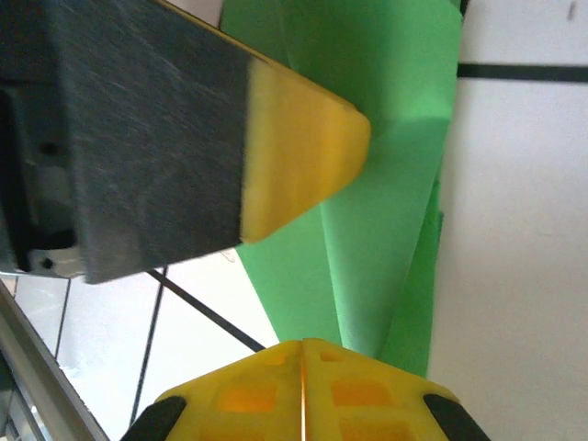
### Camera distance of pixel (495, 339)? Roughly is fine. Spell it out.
eight centimetres

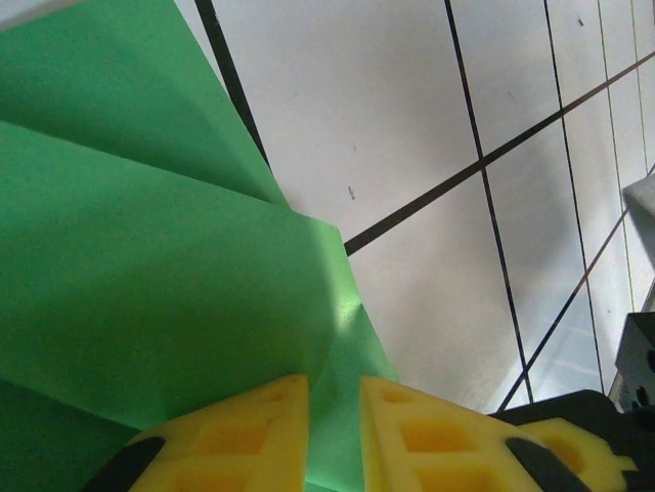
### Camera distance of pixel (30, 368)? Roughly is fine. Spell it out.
six centimetres

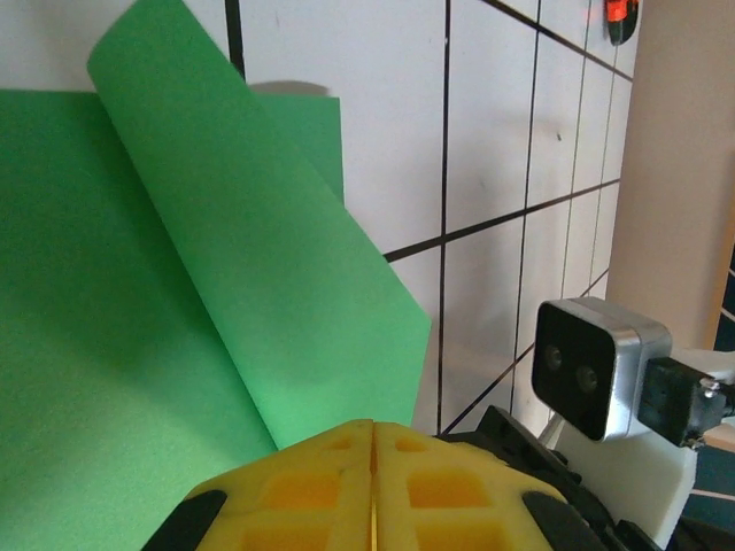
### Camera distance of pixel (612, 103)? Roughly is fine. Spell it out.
forty-one centimetres

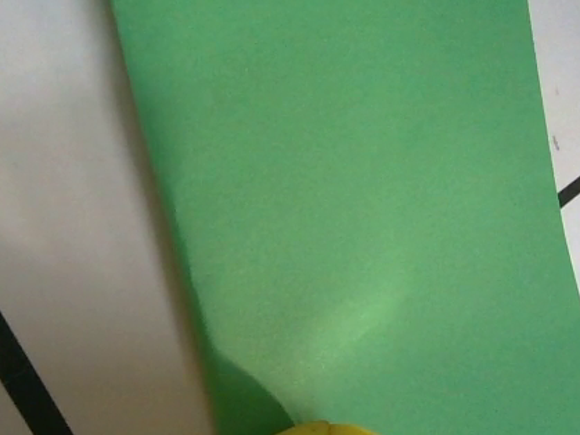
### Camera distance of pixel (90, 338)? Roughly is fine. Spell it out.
seven centimetres

